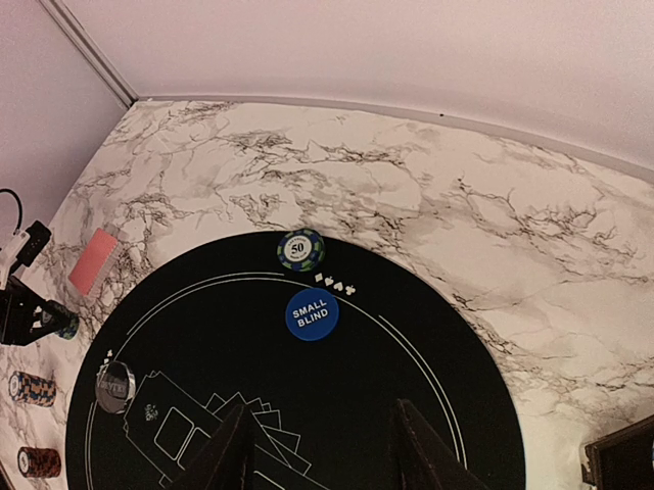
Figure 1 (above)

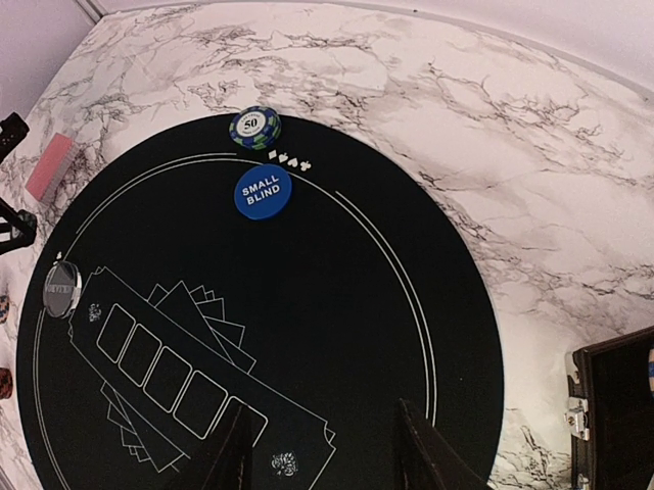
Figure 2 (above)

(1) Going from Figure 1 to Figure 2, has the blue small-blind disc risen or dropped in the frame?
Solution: Risen.
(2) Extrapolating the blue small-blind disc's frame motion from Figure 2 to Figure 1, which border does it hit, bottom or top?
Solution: Bottom.
